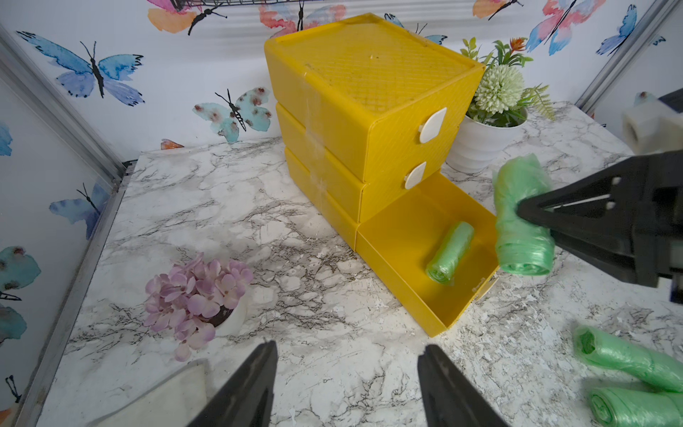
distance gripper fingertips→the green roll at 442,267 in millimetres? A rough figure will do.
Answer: about 281mm
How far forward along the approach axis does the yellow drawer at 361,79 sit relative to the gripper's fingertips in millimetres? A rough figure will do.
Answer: about 228mm
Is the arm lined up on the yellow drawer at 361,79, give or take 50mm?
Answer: nope
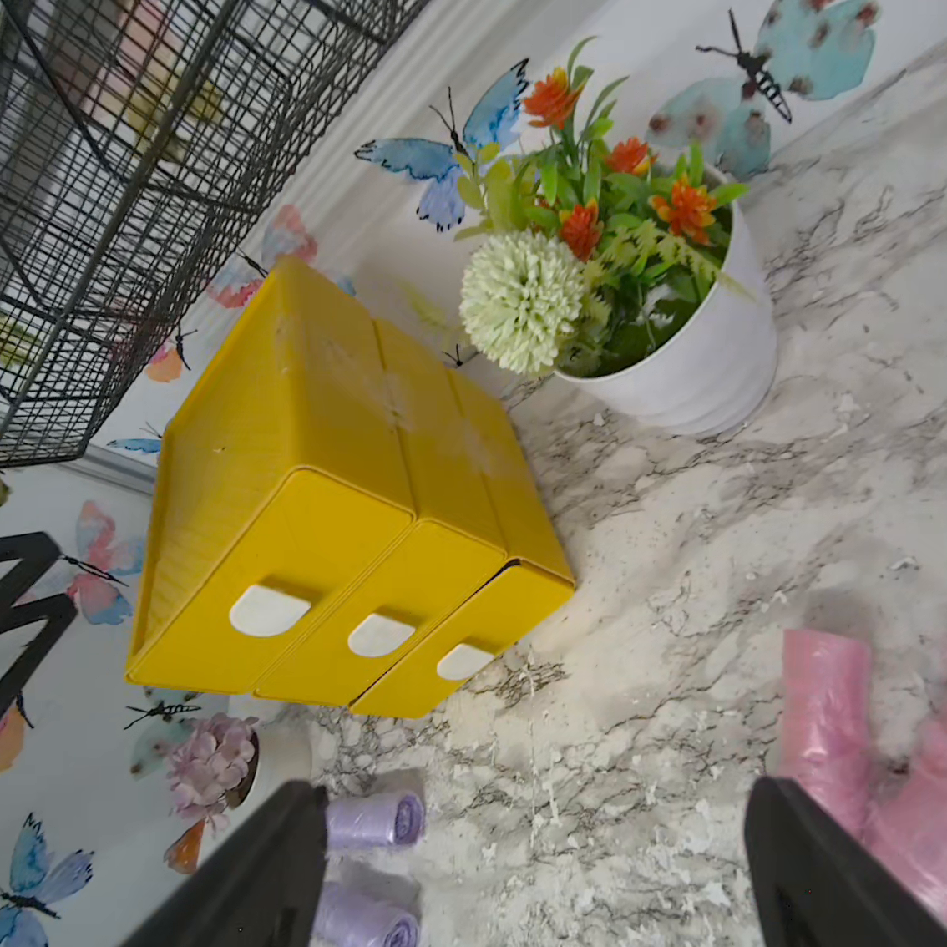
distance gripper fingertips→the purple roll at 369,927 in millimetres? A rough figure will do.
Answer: about 404mm
